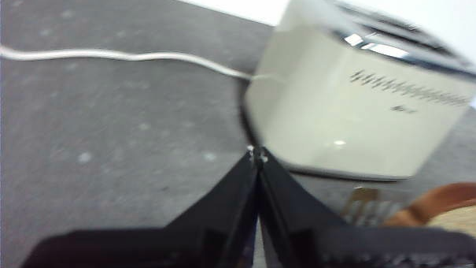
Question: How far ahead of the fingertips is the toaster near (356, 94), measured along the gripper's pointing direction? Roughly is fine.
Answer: 22 cm

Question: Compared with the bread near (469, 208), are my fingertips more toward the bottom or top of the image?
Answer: top

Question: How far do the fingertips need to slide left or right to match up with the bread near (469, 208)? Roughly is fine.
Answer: 15 cm to the right

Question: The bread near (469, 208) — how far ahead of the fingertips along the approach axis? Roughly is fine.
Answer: 9 cm

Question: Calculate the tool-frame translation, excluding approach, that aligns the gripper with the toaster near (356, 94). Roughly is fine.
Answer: 10 cm to the right; 6 cm down

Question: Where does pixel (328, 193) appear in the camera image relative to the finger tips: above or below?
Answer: below

